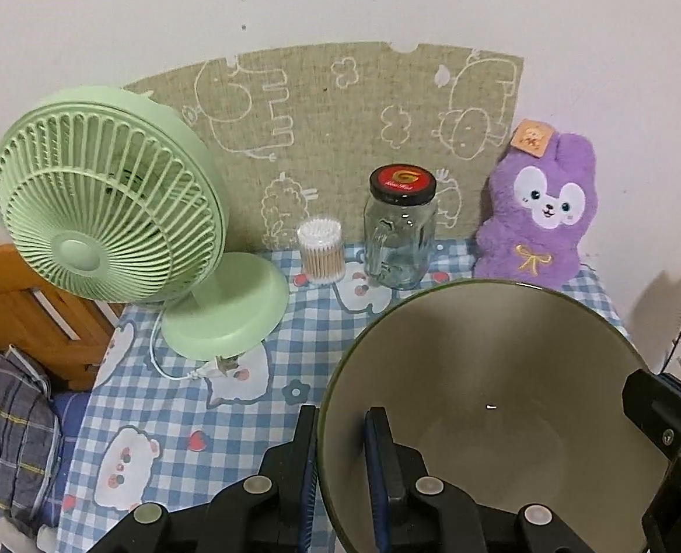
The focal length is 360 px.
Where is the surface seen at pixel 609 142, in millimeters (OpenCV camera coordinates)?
(372, -204, 373)

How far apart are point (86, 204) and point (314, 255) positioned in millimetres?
275

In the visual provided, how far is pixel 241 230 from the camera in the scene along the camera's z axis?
0.495 m

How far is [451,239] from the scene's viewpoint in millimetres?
506

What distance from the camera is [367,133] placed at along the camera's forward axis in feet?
1.310

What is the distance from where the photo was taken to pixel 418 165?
42.8cm

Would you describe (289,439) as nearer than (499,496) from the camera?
No

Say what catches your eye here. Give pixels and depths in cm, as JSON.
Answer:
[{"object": "green fan", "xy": [108, 207], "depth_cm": 18.9}, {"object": "checked tablecloth", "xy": [196, 417], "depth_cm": 33.5}]

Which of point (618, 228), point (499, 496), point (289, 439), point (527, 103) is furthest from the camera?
point (618, 228)

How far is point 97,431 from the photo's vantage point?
32.0 cm

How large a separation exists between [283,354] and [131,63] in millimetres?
393

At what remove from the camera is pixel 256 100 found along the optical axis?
0.366 metres

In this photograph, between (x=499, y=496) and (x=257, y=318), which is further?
(x=257, y=318)

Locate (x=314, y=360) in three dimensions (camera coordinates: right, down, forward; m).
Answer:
(-0.028, 0.091, 0.382)

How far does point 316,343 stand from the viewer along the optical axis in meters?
0.398

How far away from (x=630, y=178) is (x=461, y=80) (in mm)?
319

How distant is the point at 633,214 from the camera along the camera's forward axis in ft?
1.477

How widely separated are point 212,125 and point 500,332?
0.385 metres
